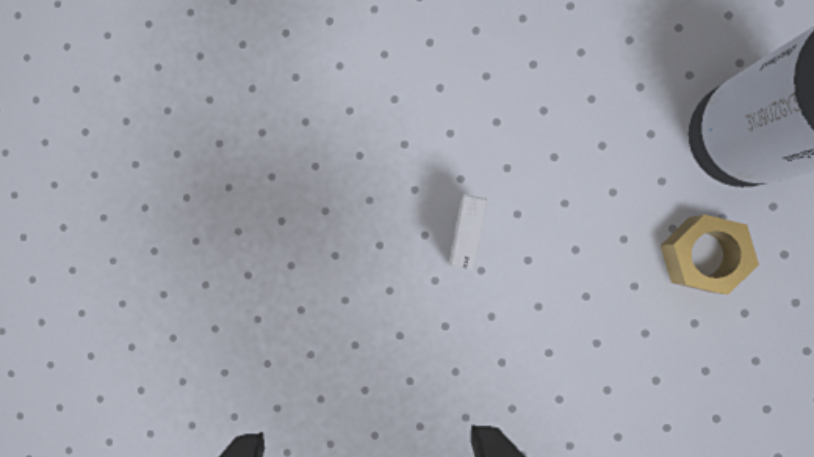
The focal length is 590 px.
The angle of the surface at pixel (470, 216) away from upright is 89 deg.
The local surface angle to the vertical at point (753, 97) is 0 deg.
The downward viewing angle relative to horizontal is 85 deg.
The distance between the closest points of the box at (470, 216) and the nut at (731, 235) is 3.4 in.
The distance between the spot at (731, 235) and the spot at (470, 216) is 4.8 in.
